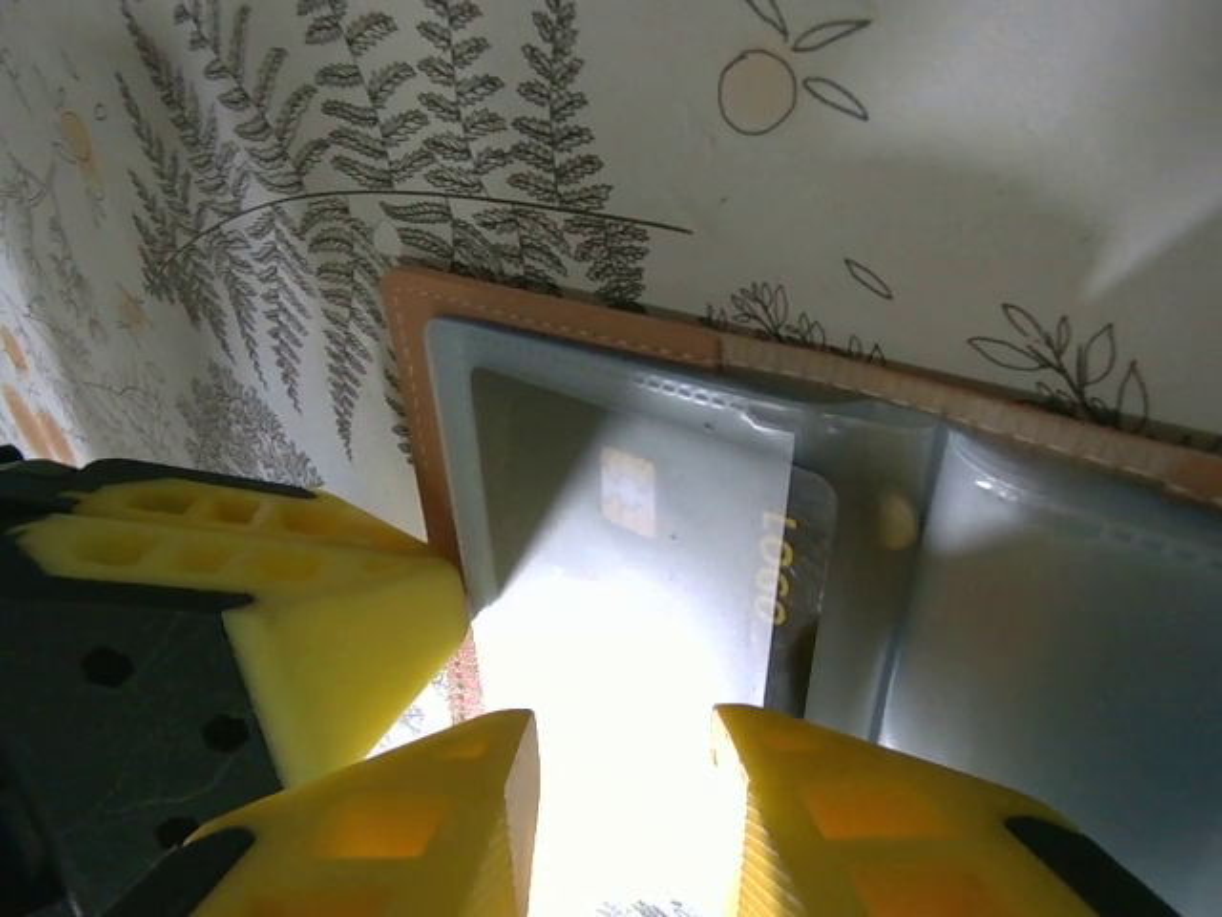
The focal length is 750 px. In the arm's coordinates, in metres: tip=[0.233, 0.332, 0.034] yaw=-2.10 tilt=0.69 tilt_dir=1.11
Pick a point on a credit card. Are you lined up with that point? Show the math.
Credit card: pixel (650, 554)
Going straight down, the gripper lands at: (709, 659)
Gap right in the picture ≈ -0.010 m
Gap up in the picture ≈ 0.014 m
Picture right, in the arm's axes = (cos(yaw), sin(yaw)) = (cos(-2.10), sin(-2.10)) = (-0.505, -0.863)
Picture up, in the arm's axes = (-sin(yaw), cos(yaw)) = (0.863, -0.505)
Move = gap right * picture right + gap up * picture up = -0.010 * (-0.505, -0.863) + 0.014 * (0.863, -0.505) = (0.017, 0.002) m
New position = tip + move = (0.233, 0.332) + (0.017, 0.002) = (0.250, 0.334) m
Length of the move = sqrt(0.017^2 + 0.002^2) = 0.017 m
Lined up (within 0.02 m)? 0.017 < 0.02, so yes
